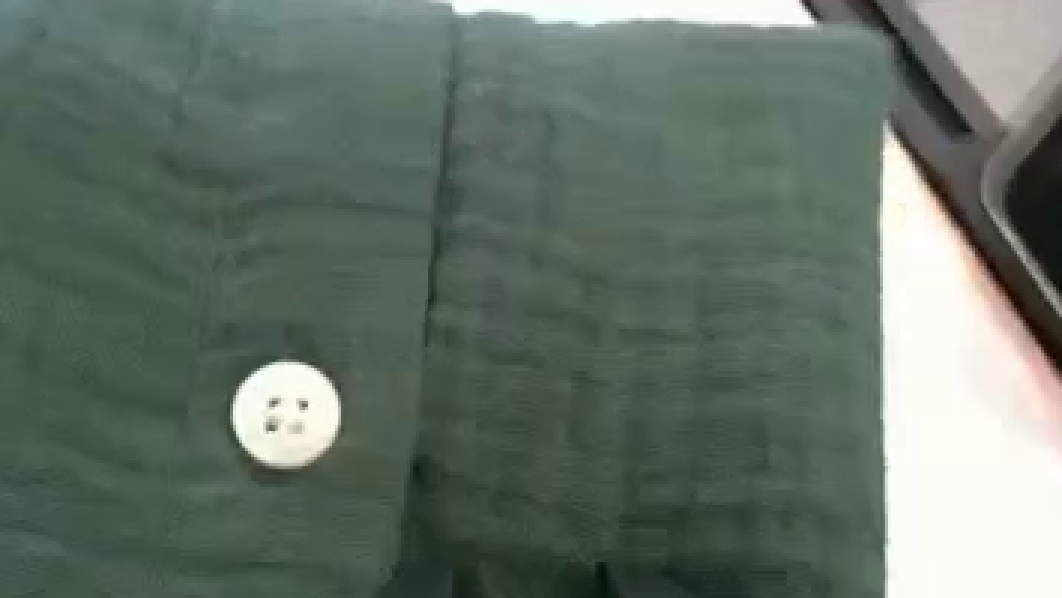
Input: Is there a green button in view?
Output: No.
